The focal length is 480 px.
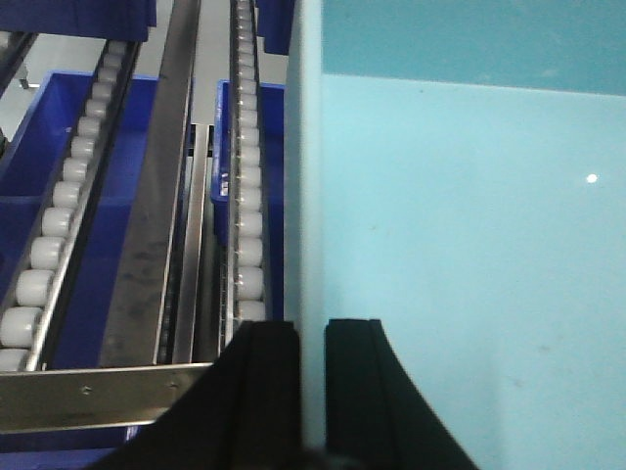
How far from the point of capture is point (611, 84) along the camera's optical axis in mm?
230

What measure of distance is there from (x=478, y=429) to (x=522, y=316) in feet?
0.161

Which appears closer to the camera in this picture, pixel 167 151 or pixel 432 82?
pixel 432 82

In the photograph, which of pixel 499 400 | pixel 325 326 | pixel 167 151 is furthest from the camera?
pixel 167 151

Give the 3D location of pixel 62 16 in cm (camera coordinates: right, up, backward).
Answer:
(-30.6, 25.2, -62.4)

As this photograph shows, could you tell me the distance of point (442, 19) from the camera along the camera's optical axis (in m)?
0.208

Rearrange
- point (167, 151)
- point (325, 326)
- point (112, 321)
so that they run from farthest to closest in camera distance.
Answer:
point (167, 151)
point (112, 321)
point (325, 326)

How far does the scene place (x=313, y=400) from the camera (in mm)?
89

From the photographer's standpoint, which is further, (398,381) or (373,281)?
(373,281)

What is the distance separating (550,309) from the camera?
204mm

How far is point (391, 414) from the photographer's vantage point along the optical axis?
0.078 metres

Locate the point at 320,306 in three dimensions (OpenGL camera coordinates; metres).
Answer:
(0.004, -0.021, -0.106)

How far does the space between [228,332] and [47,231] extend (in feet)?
0.596

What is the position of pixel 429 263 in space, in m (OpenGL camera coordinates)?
(0.054, -0.021, -0.204)

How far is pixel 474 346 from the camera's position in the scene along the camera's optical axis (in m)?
0.194

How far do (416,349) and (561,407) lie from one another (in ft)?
0.200

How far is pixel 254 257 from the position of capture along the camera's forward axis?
42.5 cm

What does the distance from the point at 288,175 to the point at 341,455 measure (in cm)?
9.5

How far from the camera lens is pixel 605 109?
0.758 feet

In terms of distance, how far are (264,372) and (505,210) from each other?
6.21 inches

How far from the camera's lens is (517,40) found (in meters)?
0.216

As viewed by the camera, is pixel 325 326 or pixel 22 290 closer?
pixel 325 326

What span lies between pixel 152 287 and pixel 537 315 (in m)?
0.275
